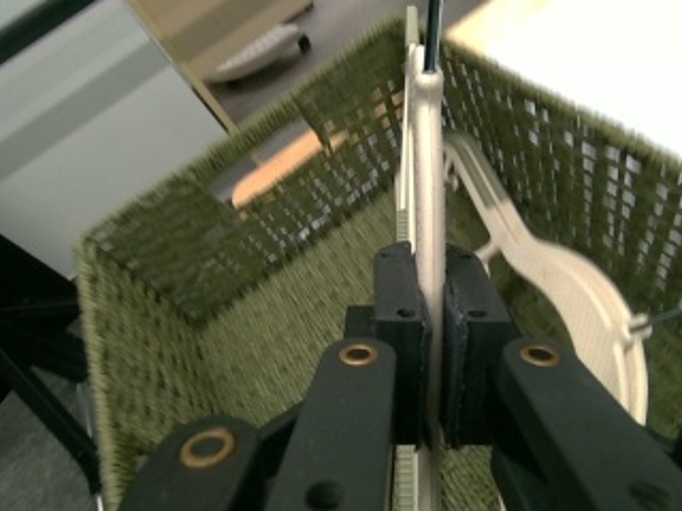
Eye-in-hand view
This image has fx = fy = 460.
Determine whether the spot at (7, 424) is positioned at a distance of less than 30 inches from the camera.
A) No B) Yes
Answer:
A) No
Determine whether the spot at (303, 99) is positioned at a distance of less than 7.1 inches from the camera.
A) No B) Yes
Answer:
A) No
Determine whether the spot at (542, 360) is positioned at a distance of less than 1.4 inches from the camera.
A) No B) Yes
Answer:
A) No
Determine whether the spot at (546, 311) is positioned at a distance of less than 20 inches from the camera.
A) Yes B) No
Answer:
A) Yes
